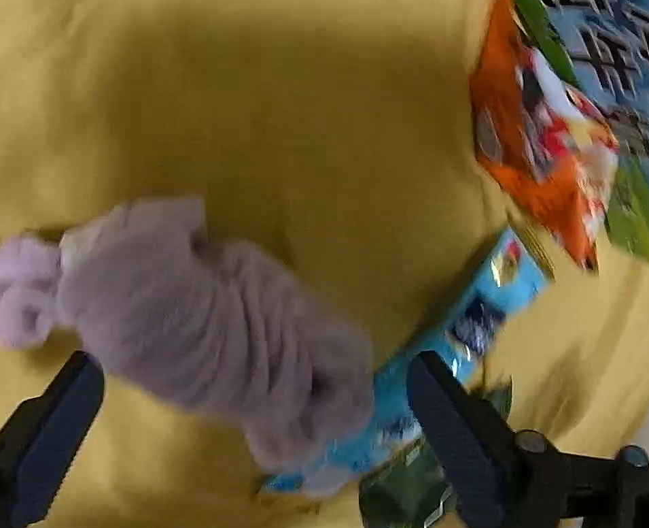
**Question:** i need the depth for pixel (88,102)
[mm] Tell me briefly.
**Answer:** Roughly 98 millimetres from the viewpoint.

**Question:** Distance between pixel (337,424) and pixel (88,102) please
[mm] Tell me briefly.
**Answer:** 125 millimetres or so.

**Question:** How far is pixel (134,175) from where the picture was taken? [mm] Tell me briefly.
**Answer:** That's 111 millimetres.

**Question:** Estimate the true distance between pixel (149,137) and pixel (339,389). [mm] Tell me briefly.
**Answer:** Estimated: 96 millimetres.

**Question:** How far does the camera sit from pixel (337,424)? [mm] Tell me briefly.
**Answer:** Roughly 129 millimetres.

